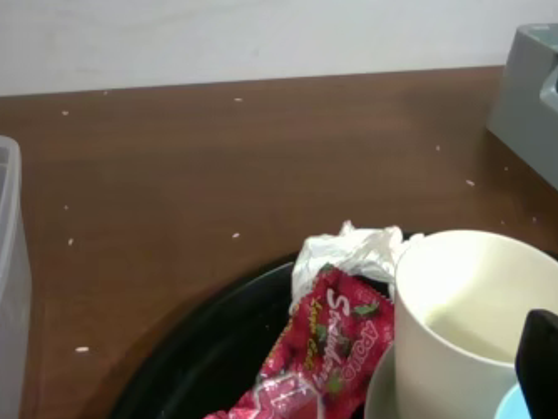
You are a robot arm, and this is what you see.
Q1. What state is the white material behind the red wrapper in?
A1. Crumpled

Q2. Given the gripper's current pointing direction, how far ahead of the fingertips is the wrapper at pixel (308, 349) (inches)? Number only.
A2. 5.4

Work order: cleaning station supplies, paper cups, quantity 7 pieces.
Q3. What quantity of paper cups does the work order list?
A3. 7 pieces

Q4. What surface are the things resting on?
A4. They are on a brown tabletop scattered with small pale specks.

Q5. Quick one: lateral offset from the jaws to the wrapper at pixel (308, 349) (inches)? Number only. Positive means left.
A5. -1.0

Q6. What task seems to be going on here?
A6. Possibly sorting or clearing up rubbish

